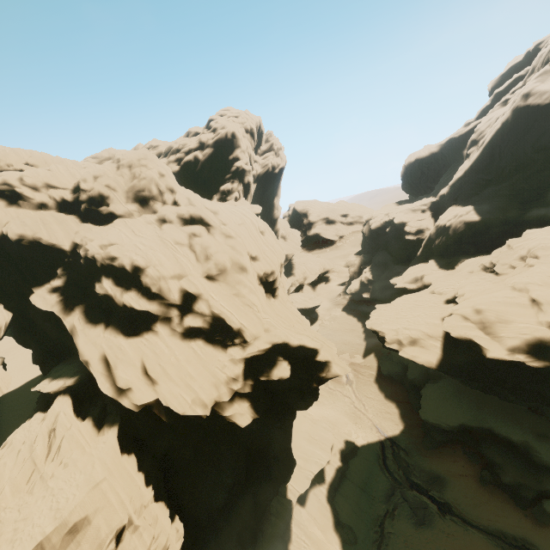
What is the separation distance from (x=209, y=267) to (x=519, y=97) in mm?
58896

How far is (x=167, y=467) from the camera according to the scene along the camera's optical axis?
22406 mm

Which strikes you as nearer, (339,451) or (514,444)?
(514,444)

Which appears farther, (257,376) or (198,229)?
(198,229)

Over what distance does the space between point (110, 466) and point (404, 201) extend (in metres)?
80.9

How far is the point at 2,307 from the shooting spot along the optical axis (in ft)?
89.2

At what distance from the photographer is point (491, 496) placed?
2853 cm

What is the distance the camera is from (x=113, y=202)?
3350 cm

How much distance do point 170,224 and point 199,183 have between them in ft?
57.9

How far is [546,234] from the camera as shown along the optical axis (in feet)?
111

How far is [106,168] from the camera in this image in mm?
36781

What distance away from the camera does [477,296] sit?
2984 centimetres

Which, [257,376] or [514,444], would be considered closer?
[257,376]

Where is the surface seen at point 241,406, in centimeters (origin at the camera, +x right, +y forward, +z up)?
(-291, 2356, -1123)

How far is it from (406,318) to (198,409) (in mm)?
26138

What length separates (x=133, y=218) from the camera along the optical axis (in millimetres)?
33438

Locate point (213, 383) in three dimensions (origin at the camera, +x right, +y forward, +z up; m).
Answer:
(-5.24, 23.45, -9.27)

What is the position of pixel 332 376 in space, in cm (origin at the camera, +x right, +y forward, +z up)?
(539, 2592, -960)

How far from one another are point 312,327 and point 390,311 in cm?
2615

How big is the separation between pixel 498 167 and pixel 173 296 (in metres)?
58.9

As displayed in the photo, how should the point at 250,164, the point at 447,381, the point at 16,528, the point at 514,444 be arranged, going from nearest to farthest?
the point at 16,528, the point at 514,444, the point at 447,381, the point at 250,164

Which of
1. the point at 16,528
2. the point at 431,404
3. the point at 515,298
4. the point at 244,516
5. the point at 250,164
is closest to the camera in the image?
the point at 16,528

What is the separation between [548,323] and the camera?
944 inches
